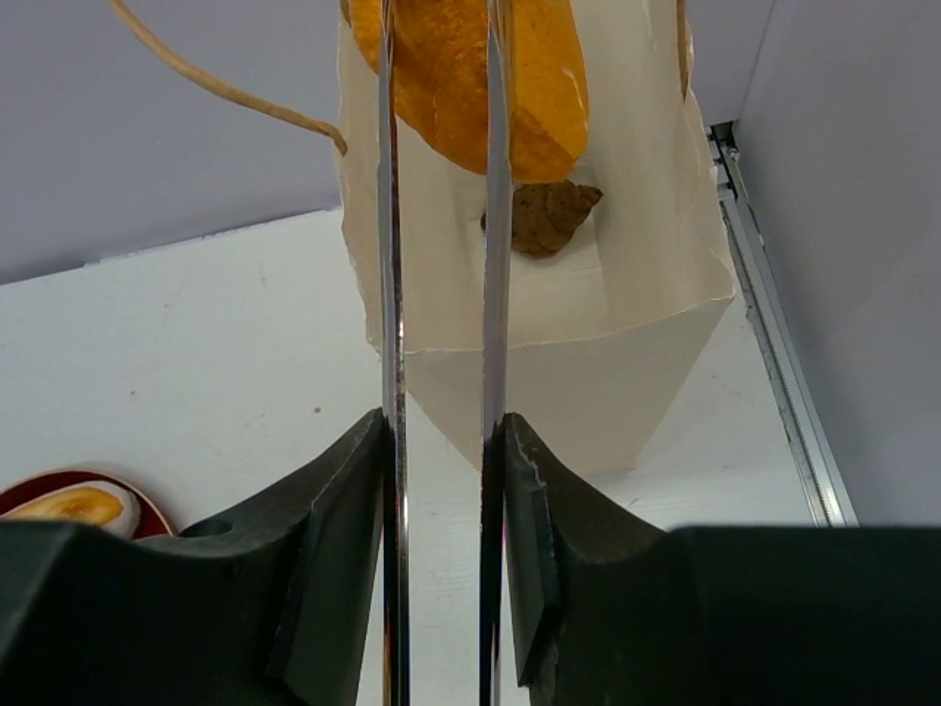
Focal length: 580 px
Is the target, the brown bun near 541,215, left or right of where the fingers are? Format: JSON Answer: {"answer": "right"}
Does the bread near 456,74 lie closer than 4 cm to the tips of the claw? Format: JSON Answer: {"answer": false}
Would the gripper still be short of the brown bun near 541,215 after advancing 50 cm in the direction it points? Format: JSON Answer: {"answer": false}
